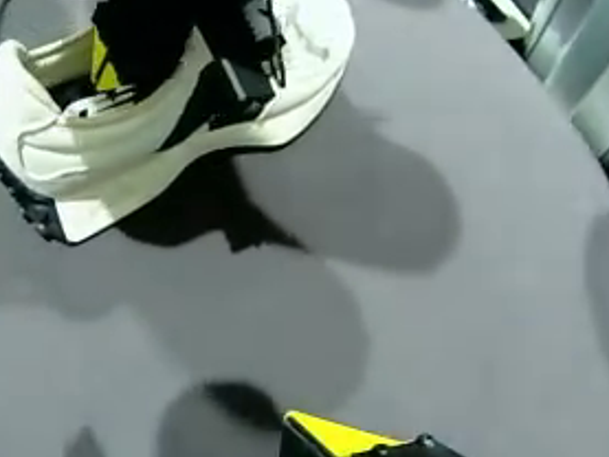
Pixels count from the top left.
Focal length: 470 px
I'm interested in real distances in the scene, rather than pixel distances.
the spot at column 38, row 141 ↔ the spot at column 82, row 205 distance: 2.4in.
the spot at column 38, row 141 depth (from camera): 7.6in.
estimated depth of the spot at column 504, row 361: 11.7in.
true distance the spot at column 126, row 181 to the spot at column 333, row 73: 6.8in.
larger camera distance the spot at column 333, row 73 or the spot at column 82, row 205: The spot at column 333, row 73.
the spot at column 421, row 293 depth from viewpoint: 11.9in.
